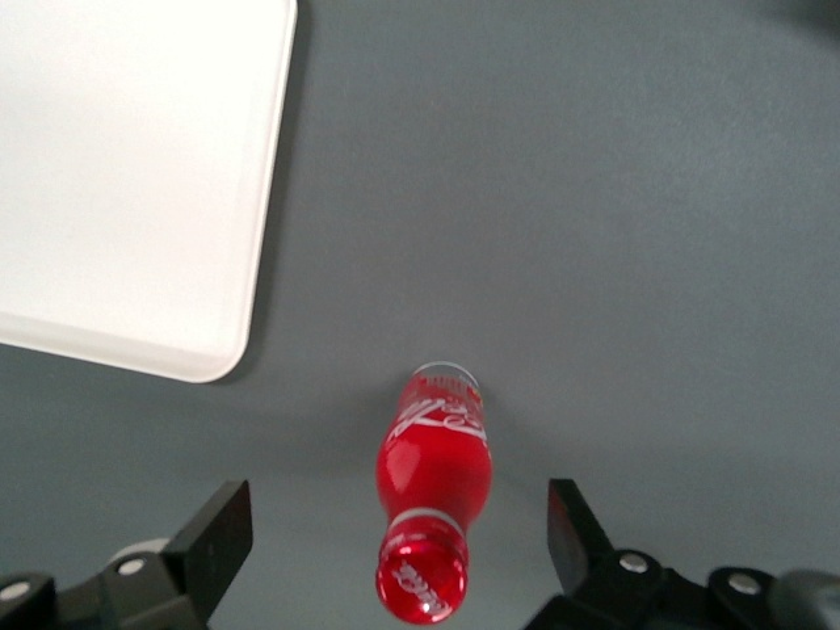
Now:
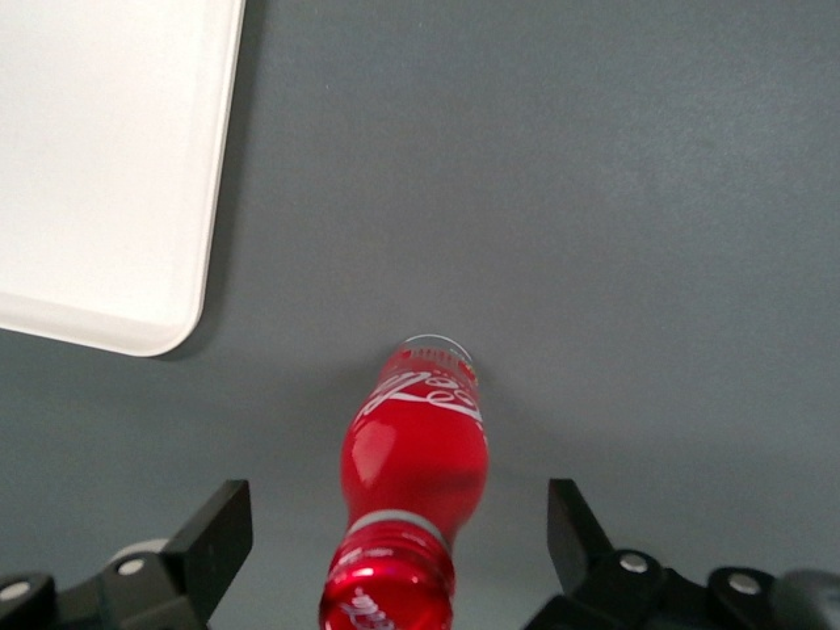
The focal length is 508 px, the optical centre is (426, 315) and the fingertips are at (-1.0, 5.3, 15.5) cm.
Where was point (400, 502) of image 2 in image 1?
[427, 503]
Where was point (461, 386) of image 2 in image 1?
[469, 410]
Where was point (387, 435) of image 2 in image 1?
[414, 452]
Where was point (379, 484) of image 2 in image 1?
[410, 490]
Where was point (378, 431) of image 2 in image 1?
[407, 449]
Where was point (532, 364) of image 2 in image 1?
[529, 386]
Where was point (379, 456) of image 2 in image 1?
[409, 468]
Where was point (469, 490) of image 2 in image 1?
[477, 495]
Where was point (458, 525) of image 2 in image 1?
[470, 523]
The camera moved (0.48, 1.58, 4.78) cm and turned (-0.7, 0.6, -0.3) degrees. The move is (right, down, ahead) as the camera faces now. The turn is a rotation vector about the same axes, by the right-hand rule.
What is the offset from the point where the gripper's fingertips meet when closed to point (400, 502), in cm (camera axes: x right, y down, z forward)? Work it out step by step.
Match in image 1: (427, 503)
Lens distortion: small
Without the rotation = (427, 503) rotated by (0.7, -0.6, 0.3) degrees = (421, 496)
Disparity in x = 421 - 400 = 21 px
Pixels from centre = 421 - 426 = -5 px
Depth = (focal length * move right - pixels from centre * move ahead) / disparity = (508 * 0.48 - (-5) * 4.78) / 21 = (243.84 - (-23.9)) / 21 = 267.74 / 21 = 12.7 cm
Right of the camera = (x - centre x) * depth / focal length = (400 - 426) * 12.7 / 508 = -0.7 cm
Down from the camera = (y - centre y) * depth / focal length = (502 - 315) * 12.7 / 508 = 4.7 cm
From the fingertips = (right, down, depth) - fingertips = (-0.7, 4.7, 12.7) - (-1.0, 5.3, 15.5) = (0.3, -0.6, -2.8) cm
Would closing now pinch that exact spot? maybe
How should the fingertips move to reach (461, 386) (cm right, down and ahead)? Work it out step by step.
Match in image 1: (469, 410)
Lens distortion: small
Without the rotation = (469, 410) rotated by (0.7, -0.6, 0.3) degrees = (463, 404)
Disparity in y = 404 - 386 = 18 px
Pixels from centre = 404 - 315 = 89 px
Depth = (focal length * move down - pixels from centre * move ahead) / disparity = (508 * 1.58 - 89 * 4.78) / 18 = (802.64 - 425.42) / 18 = 377.22 / 18 = 21.0 cm
Right of the camera = (x - centre x) * depth / focal length = (461 - 426) * 21.0 / 508 = 1.4 cm
Down from the camera = (y - centre y) * depth / focal length = (386 - 315) * 21.0 / 508 = 2.9 cm
From the fingertips = (right, down, depth) - fingertips = (1.4, 2.9, 21.0) - (-1.0, 5.3, 15.5) = (2.4, -2.4, 5.5) cm
Would closing now pinch that exact spot? no
